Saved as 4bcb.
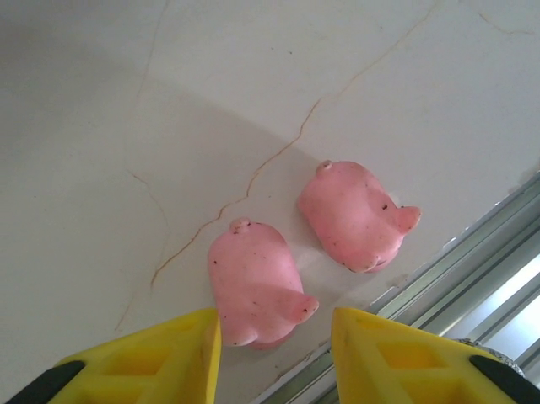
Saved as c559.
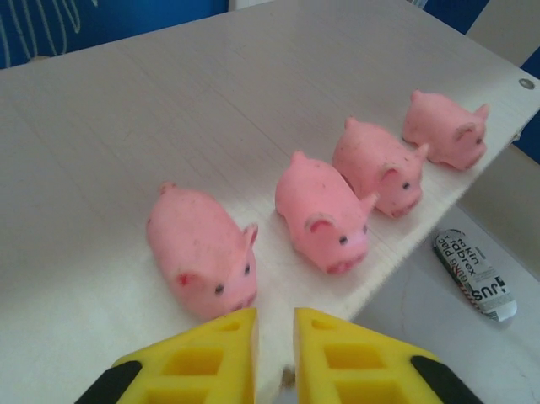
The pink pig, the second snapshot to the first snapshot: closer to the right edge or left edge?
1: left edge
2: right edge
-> 2
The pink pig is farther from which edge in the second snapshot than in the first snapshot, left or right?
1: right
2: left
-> 1
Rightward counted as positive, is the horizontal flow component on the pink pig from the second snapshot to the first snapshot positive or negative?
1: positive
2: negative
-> 1
